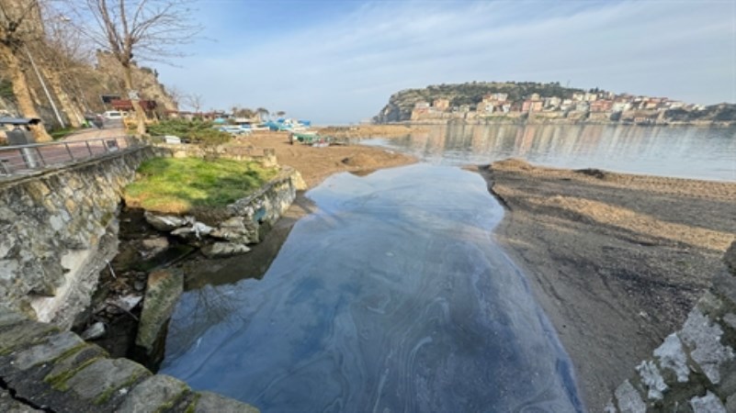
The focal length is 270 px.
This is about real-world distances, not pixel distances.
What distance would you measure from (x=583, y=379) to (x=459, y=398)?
8.90ft

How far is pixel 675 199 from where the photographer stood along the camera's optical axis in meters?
15.7

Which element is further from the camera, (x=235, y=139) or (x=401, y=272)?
(x=235, y=139)

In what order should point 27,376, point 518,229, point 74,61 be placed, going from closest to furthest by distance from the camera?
point 27,376 → point 518,229 → point 74,61

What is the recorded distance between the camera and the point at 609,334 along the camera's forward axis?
21.1 feet

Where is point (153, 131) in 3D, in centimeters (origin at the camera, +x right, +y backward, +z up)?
(-1493, -1867, 522)

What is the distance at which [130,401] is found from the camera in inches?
86.8

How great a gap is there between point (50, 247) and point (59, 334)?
461 centimetres

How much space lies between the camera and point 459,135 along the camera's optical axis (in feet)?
244

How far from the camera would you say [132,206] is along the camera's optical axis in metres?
9.52

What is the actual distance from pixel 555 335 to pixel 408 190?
550 inches

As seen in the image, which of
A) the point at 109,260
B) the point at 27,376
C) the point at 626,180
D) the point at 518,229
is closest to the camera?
the point at 27,376

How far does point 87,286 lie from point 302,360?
5458 millimetres

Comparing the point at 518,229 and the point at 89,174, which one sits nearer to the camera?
the point at 89,174

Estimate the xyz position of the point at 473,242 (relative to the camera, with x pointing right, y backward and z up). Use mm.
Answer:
(4516, -11445, -1551)

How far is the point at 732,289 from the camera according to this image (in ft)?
6.44

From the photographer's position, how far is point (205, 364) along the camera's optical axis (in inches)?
230

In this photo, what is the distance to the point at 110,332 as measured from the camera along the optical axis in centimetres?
590

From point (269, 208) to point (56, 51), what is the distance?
2483cm

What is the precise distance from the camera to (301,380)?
5.63 meters

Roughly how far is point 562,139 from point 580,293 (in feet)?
211

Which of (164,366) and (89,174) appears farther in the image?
(89,174)

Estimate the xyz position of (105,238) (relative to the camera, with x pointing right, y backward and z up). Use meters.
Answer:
(-7.64, -7.78, -0.92)
